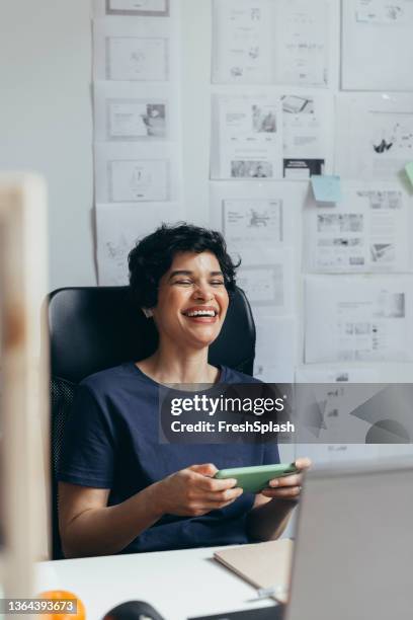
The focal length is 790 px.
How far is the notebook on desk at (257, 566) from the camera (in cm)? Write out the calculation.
Opposite edges: (212, 557), (291, 557)
True size ~ 12.2 cm
Apparent size = 291 - 212 = 79 px
Distance = focal length * true size / apparent size = 790 * 12.2 / 79 = 122.0 cm
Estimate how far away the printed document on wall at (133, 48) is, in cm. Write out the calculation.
Opposite edges: (93, 48), (173, 48)
True size ~ 21.1 cm
Apparent size = 173 - 93 = 80 px
Distance = focal length * true size / apparent size = 790 * 21.1 / 80 = 208.4 cm
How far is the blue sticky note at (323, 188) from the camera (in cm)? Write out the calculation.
Opposite edges: (311, 189), (340, 189)
True size ~ 8.2 cm
Apparent size = 340 - 311 = 29 px
Distance = focal length * true size / apparent size = 790 * 8.2 / 29 = 223.4 cm
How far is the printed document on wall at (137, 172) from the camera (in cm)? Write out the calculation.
Opposite edges: (94, 173), (180, 173)
True size ~ 22.6 cm
Apparent size = 180 - 94 = 86 px
Distance = focal length * true size / apparent size = 790 * 22.6 / 86 = 207.6 cm
